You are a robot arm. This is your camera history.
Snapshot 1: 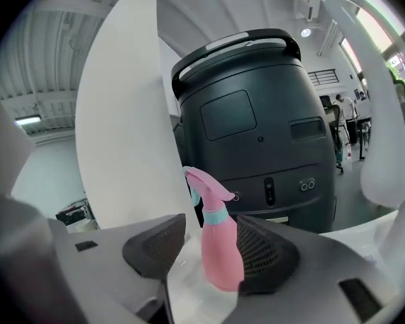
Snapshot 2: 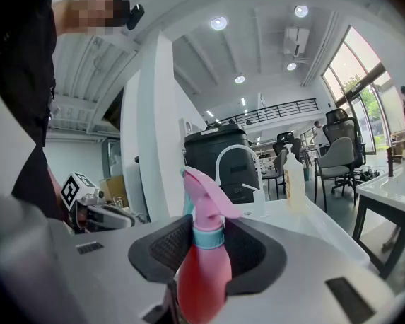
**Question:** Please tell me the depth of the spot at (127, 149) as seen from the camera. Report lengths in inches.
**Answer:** 50.8 inches.

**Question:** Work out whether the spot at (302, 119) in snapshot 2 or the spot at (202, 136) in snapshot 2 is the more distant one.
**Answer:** The spot at (302, 119) in snapshot 2.

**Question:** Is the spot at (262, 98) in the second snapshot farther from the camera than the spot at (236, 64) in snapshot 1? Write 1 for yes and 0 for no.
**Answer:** 1

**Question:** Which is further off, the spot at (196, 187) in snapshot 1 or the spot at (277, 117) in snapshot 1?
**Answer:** The spot at (277, 117) in snapshot 1.

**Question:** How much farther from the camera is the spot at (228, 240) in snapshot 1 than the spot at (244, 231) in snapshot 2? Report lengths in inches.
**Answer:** 2.0 inches.

